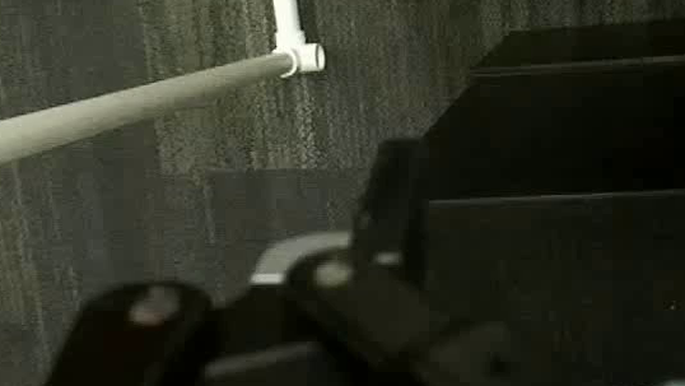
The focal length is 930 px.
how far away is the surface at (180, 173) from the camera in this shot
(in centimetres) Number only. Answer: 143.9
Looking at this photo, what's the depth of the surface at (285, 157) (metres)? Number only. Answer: 1.386
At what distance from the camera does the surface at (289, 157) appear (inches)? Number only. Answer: 54.5
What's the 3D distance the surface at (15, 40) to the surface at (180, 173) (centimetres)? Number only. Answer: 29.6
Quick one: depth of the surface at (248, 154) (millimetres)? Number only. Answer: 1402
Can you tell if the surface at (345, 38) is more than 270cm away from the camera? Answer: no
